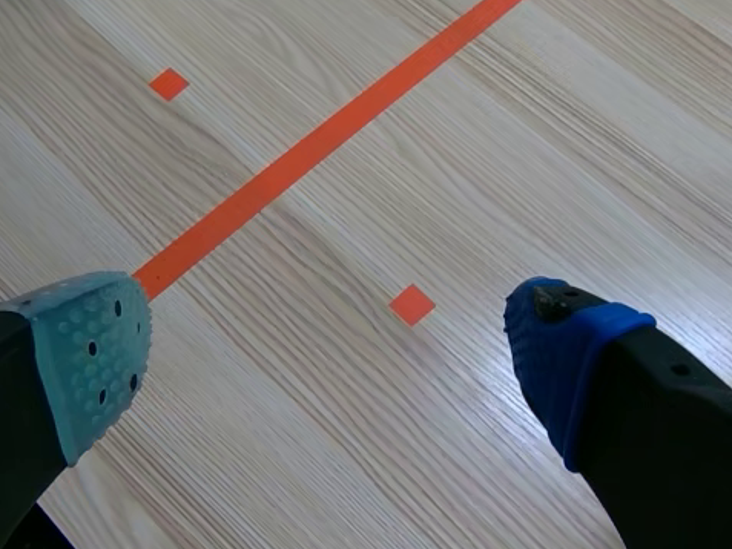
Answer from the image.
From where the picture was taken, point (703,266) is about 0.365 meters away.
Measured point to point, point (436,476) and point (353,384) are 0.065 meters apart.
The z-distance from the camera to point (353,384) is 0.326 meters.
The distance separating point (703,266) and point (689,402) is roughly 0.333 meters.
Looking through the camera, point (689,402) is about 0.077 meters away.
The estimated depth of point (436,476) from the camera is 0.309 meters.
The direct distance between point (401,224) and point (197,216) works out to 0.122 meters.
